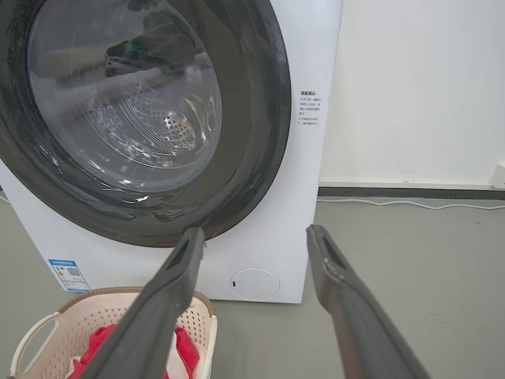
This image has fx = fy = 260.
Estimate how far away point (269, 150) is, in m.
0.345
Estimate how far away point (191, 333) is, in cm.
48.6
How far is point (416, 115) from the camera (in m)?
0.791
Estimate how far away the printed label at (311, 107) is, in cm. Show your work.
Physical span ≈ 4.5 cm
Edge pixels: (310, 125), (312, 91)
Span in pixels = sqrt((312 - 310)^2 + (125 - 91)^2) = 34 px
Distance from the camera = focal length * physical span / span in pixels = 260 * 4.5 / 34 = 34.4 cm
